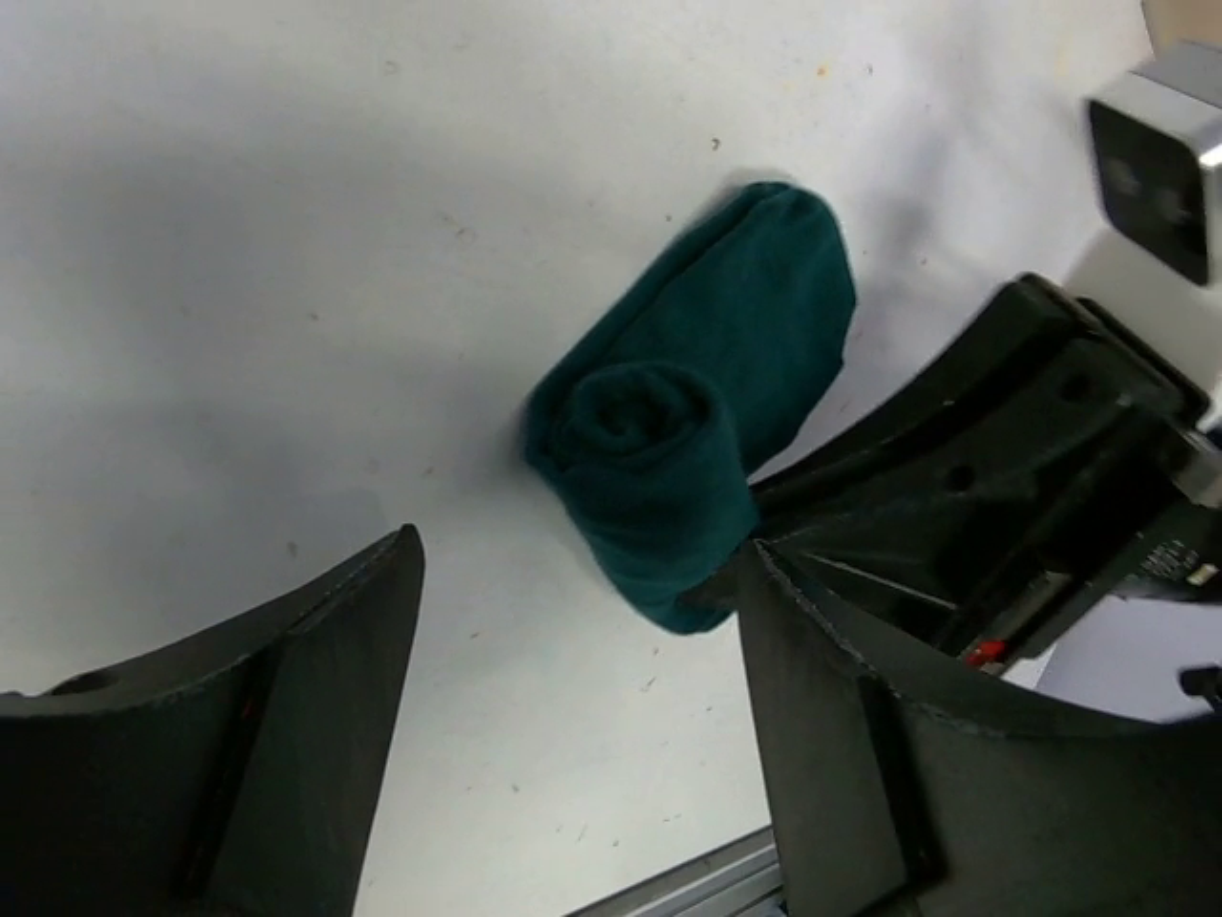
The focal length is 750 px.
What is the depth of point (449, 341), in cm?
16.7
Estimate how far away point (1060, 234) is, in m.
0.34
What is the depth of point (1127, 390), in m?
0.17
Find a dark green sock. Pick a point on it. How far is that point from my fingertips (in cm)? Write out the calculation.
Where the fingertips would meet: at (578, 552), depth ≈ 14.9 cm
Dark green sock: at (673, 352), depth ≈ 20.4 cm
Ahead = object depth - fingertip depth = 20.4 - 14.9 = 5.5 cm
Right of the fingertips ≈ 2.4 cm
Down from the fingertips ≈ -4.8 cm
Total distance = sqrt(ahead^2 + right^2 + down^2) = sqrt(5.5^2 + 2.4^2 + (-4.8)^2) = 7.7 cm
